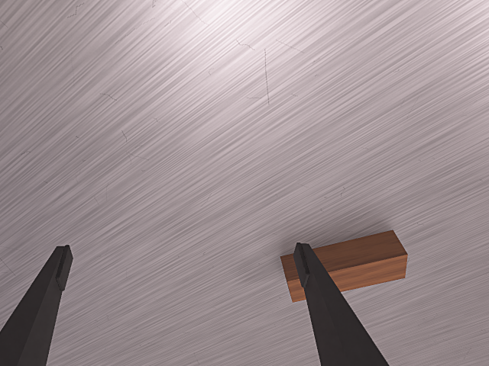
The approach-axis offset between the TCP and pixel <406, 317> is 12cm.
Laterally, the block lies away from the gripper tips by 13cm to the right.
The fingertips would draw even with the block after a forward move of 9cm.
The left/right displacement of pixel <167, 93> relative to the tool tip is 1cm to the left.
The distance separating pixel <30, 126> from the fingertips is 14cm.
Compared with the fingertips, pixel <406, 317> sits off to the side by 24cm to the right.
